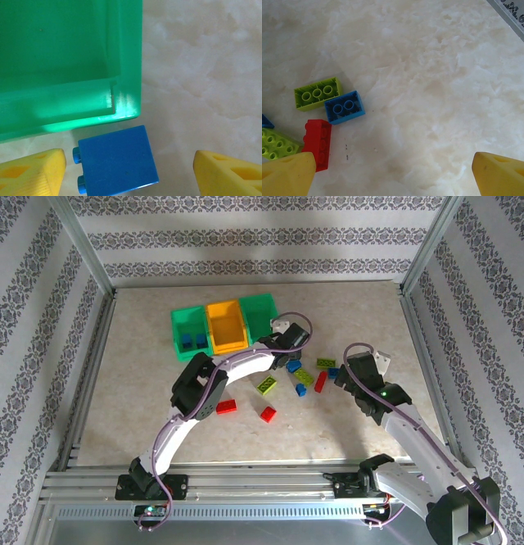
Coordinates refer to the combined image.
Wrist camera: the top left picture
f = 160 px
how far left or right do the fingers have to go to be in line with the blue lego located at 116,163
Roughly 0.7 centimetres left.
